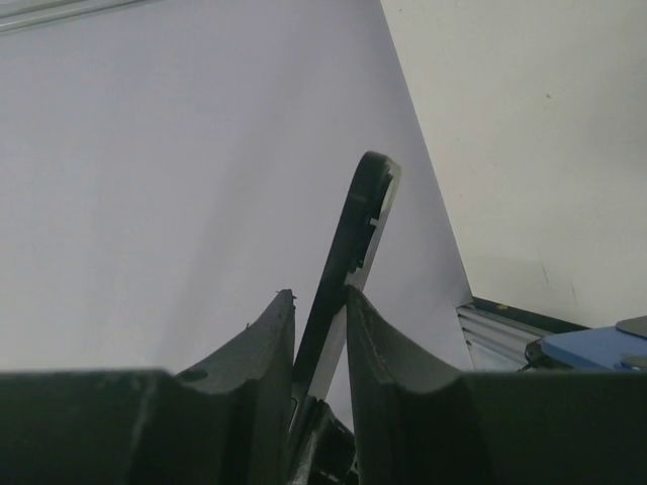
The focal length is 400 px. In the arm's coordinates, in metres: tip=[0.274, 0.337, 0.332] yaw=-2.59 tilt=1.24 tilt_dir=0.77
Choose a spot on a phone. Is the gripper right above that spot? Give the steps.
Phone: at (349, 243)
Where the gripper would land: (323, 293)
Error right in the picture ≈ -0.010 m, after correcting for the viewing angle (in raw pixels, the point is right of the landing spot)
Error up in the picture ≈ 0.016 m
Picture right, in the arm's axes = (cos(yaw), sin(yaw)) = (cos(-2.59), sin(-2.59)) = (-0.852, -0.524)
Picture up, in the arm's axes = (-sin(yaw), cos(yaw)) = (0.524, -0.852)
Move = error right × picture right + error up × picture up = -0.010 × (-0.852, -0.524) + 0.016 × (0.524, -0.852) = (0.017, -0.008) m
New position = tip + move = (0.274, 0.337) + (0.017, -0.008) = (0.291, 0.329) m
Length of the move = √(0.017² + (-0.008)²) = 0.019 m
Lined up (within 0.02 m)? 0.019 < 0.02, so yes
